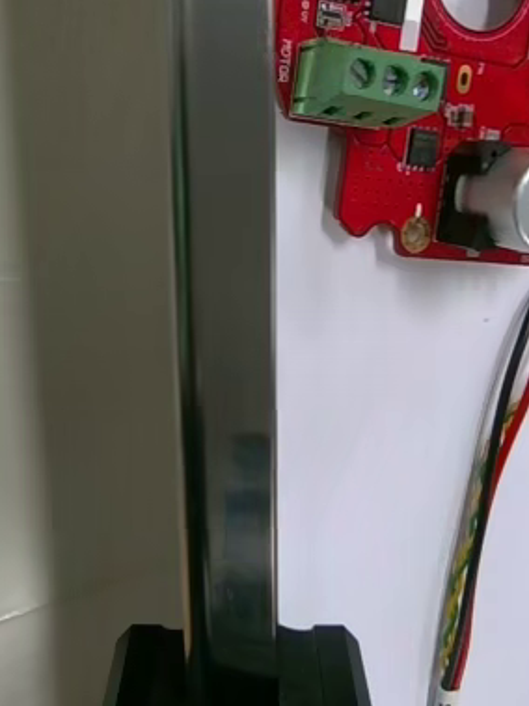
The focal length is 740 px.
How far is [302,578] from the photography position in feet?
0.47

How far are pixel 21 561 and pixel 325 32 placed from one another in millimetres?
90

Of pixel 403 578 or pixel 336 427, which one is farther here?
pixel 403 578

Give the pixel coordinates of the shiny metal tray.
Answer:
(226, 162)

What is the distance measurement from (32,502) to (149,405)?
22mm

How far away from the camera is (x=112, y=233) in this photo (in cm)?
10.5

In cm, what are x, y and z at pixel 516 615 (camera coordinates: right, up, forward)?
(6.1, -6.3, 18.5)

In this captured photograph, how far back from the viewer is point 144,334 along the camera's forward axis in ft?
0.37

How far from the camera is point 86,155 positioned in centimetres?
10.0

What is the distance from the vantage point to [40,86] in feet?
0.31

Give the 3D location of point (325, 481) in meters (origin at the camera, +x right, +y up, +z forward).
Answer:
(0.011, -0.024, 0.140)

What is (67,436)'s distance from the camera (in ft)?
0.36

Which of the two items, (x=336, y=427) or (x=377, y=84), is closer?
(x=377, y=84)

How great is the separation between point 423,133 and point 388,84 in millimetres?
16

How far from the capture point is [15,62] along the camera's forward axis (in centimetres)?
9.1

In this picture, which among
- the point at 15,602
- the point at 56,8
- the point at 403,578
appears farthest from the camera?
the point at 403,578

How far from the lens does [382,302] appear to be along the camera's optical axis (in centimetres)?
13.6

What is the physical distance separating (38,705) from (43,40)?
3.99 inches
